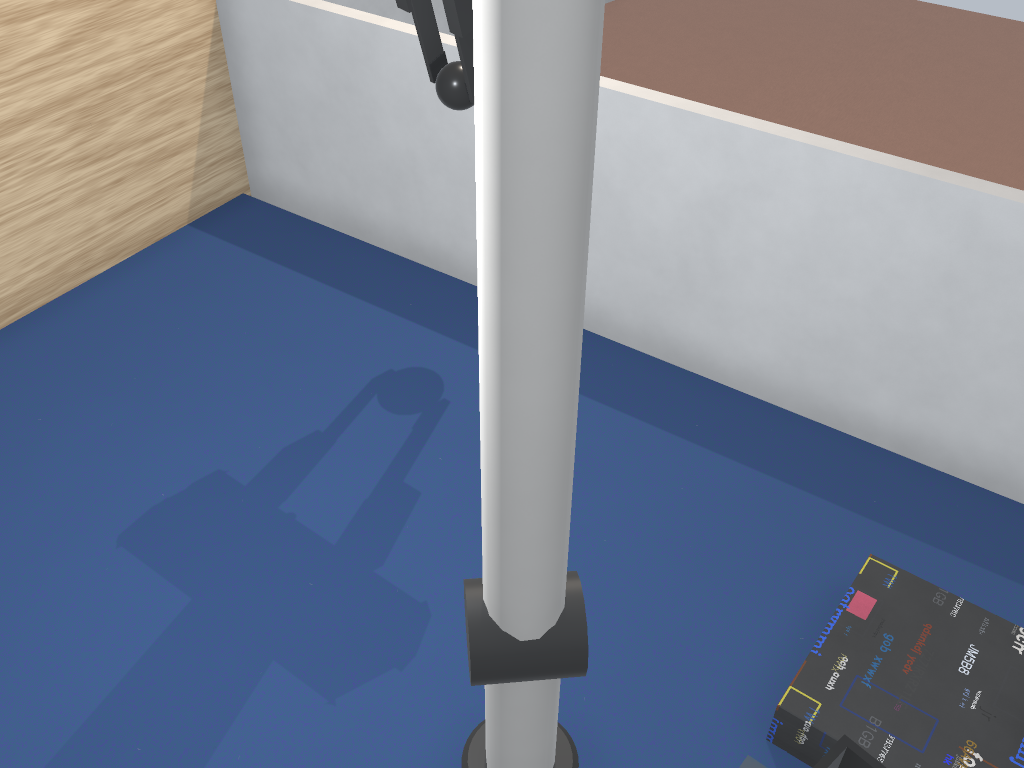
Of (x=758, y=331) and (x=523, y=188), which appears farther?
(x=758, y=331)

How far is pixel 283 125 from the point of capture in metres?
1.159

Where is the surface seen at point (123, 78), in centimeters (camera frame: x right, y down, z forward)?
(-40.4, -31.8, 103.4)

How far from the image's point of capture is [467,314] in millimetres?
1049

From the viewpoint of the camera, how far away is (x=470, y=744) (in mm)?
636

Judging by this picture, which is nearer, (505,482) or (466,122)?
(505,482)

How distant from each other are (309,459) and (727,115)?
1.537 feet

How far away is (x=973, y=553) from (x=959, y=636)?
13.5 centimetres

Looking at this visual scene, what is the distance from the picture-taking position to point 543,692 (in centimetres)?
54.8

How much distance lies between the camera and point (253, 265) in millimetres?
1116

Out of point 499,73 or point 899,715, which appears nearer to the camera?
point 499,73

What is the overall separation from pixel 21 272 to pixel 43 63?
8.29 inches

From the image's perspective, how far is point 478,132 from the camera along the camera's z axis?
0.348 metres

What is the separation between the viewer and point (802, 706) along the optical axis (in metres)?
0.649

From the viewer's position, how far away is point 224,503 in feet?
2.756

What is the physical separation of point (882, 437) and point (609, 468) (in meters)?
0.261

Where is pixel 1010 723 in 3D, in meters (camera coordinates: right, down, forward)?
(0.321, 0.219, 0.641)
